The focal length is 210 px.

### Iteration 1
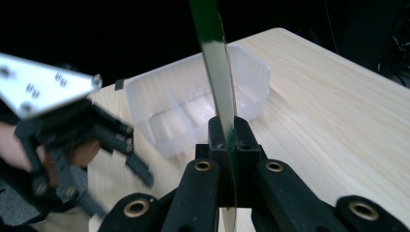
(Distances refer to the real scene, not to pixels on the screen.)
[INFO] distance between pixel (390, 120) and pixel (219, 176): 16.5 in
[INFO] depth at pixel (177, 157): 14.4 in
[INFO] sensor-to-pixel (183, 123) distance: 16.6 in
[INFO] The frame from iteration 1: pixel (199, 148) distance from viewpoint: 3.7 in

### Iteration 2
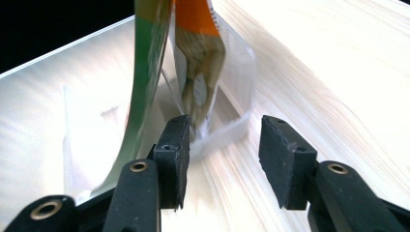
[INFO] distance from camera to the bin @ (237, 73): 9.5 in
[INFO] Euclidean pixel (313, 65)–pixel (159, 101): 7.7 in
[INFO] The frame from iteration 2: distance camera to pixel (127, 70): 9.6 in
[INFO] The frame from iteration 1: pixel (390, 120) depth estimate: 13.8 in
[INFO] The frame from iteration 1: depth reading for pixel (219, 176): 2.6 in
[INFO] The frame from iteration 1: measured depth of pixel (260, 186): 2.6 in
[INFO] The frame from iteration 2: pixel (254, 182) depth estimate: 7.7 in
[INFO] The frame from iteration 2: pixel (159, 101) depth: 10.6 in
